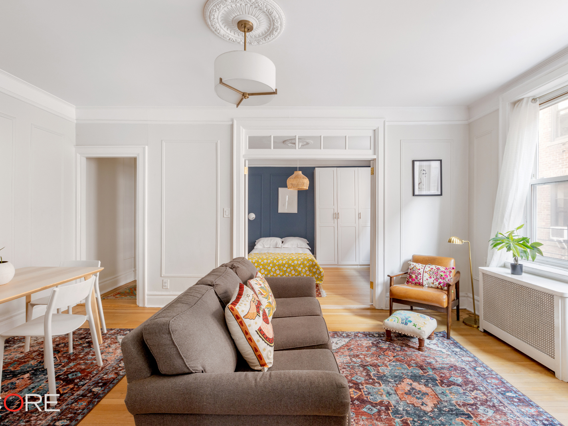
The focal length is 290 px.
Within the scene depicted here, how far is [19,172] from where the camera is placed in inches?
120

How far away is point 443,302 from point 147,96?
4.00 metres

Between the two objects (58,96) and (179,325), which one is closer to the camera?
(179,325)

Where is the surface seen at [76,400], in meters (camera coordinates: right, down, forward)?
(-1.38, 1.25, 1.97)

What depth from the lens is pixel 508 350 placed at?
2.65m

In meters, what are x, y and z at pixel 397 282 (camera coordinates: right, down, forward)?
(1.47, 0.89, 3.75)

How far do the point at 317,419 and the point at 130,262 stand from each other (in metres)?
5.07

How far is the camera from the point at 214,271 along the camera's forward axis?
2.12 metres

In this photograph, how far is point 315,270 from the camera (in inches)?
170

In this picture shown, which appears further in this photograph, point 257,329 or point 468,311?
point 468,311

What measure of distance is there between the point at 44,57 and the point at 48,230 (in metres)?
1.89

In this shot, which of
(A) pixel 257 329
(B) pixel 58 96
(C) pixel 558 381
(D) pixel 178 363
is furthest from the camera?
(B) pixel 58 96

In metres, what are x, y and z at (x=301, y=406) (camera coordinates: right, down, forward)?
(0.07, 0.74, 1.12)

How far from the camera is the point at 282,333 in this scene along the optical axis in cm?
191

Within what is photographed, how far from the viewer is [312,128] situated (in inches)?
150

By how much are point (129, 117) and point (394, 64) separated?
3.23 metres

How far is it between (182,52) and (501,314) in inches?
148

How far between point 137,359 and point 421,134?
385 centimetres

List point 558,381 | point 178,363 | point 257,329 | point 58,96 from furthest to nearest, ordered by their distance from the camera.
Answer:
point 58,96 > point 558,381 > point 257,329 > point 178,363

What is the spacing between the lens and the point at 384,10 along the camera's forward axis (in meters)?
1.94

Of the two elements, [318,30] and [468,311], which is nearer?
[318,30]

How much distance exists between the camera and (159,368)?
1187mm

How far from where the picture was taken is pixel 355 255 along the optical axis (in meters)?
6.50
